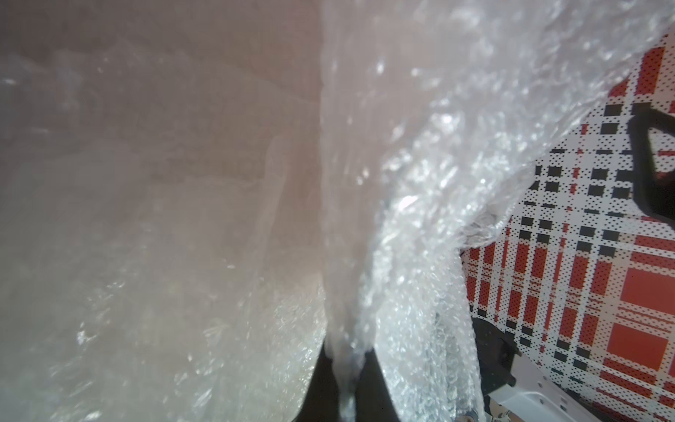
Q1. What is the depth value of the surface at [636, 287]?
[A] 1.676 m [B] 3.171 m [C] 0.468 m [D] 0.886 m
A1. [C]

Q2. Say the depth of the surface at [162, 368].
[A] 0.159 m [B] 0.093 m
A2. [A]

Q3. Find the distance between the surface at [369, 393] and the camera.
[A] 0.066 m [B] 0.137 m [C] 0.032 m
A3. [A]

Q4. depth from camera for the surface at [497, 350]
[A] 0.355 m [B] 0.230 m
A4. [A]

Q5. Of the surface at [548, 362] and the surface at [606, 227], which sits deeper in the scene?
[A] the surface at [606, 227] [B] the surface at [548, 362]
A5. [B]

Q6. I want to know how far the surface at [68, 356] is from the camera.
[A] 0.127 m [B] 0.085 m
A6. [A]

